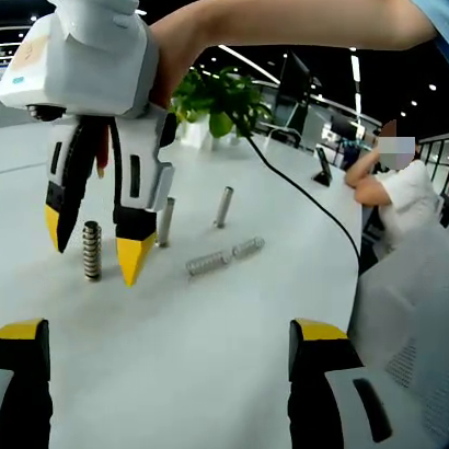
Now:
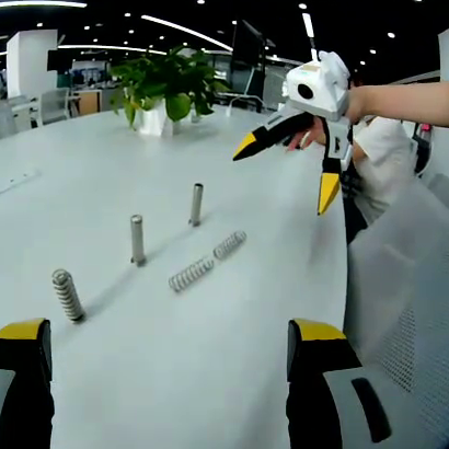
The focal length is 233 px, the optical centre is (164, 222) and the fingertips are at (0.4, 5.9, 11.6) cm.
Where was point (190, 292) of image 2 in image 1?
[205, 280]
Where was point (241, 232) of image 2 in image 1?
[261, 239]
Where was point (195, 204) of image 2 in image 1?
[222, 206]
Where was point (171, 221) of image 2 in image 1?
[197, 220]
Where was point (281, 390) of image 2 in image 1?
[283, 389]
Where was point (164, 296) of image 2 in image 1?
[180, 278]
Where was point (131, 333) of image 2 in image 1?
[143, 302]
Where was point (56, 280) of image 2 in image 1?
[86, 229]
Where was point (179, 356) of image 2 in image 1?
[184, 332]
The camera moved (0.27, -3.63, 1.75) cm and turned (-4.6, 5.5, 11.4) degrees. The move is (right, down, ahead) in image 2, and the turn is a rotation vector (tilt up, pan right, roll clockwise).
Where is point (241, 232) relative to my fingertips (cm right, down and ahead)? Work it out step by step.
In image 1: (261, 239)
Lens distortion: small
Without the rotation = (261, 239) rotated by (4.6, -5.5, -11.4) degrees = (235, 203)
Parallax in y = 203 − 232 = -29 px
Pixels from centre = 203 − 222 = -19 px
Depth = (focal length × move down − pixels from centre × move ahead) / parallax = (233 × (-3.63) − (-19) × 1.75) / (-29) = (-845.79 − (-33.25)) / (-29) = -812.54 / (-29) = 28.0 cm
Right of the camera ≈ 9.6 cm
Down from the camera ≈ 1.3 cm
Offset = (right, down, depth) − fingertips = (9.6, 1.3, 28.0) − (0.4, 5.9, 11.6) = (9.2, -4.6, 16.4) cm
If I closed now, would that point be between the fingertips? no
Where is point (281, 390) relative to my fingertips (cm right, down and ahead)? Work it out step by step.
In image 1: (283, 389)
Lens distortion: too large to triangulate
Depth ≈ 12.9 cm
Right of the camera ≈ 9.2 cm
Down from the camera ≈ 13.2 cm
Offset = (right, down, depth) − fingertips = (9.2, 13.2, 12.9) − (0.4, 5.9, 11.6) = (8.8, 7.3, 1.3) cm
If I closed now, would that point be between the fingertips? no
